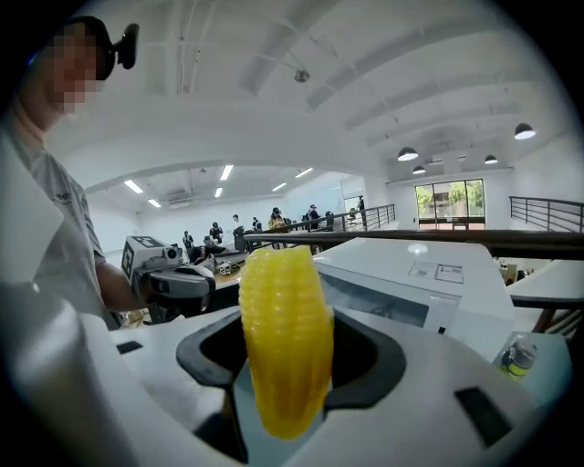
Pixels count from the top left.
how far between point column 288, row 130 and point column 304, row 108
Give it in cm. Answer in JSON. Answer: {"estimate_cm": 75.9}
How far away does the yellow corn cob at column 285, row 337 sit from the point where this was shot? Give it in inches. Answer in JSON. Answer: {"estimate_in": 2.7}
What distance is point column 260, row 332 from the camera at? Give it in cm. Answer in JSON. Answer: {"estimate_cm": 7.3}
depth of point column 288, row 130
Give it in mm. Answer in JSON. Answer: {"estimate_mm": 2354}
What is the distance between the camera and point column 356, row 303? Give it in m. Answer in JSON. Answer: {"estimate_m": 0.423}
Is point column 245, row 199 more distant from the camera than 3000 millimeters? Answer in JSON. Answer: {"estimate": true}
